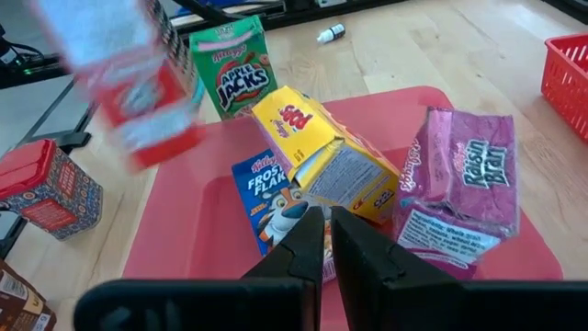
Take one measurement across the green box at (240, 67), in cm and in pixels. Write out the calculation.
Actual size ≈ 7.0 cm
Endpoints: (202, 79), (269, 59)
Apparent size = √((269 - 202)² + (79 - 59)²) = 70 px
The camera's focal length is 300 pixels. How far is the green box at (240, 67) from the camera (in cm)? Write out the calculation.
Depth = focal length × actual size / apparent size = 300 × 7.0 / 70 = 30.0 cm
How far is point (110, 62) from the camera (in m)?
0.143
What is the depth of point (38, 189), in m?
0.262
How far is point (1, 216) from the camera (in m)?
0.334
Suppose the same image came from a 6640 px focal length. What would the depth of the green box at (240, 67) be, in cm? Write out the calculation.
Depth = focal length × actual size / apparent size = 6640 × 7.0 / 70 = 664.0 cm
